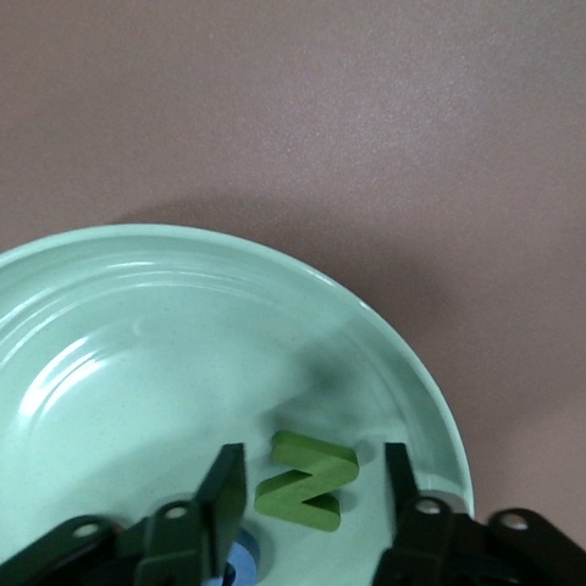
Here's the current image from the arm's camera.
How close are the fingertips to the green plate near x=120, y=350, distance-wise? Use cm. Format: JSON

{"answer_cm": 7.8}

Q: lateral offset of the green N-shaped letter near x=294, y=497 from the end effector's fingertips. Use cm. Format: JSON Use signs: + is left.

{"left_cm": 0.7}

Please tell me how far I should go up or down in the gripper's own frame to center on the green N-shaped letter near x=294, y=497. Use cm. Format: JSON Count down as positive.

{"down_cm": 1.2}

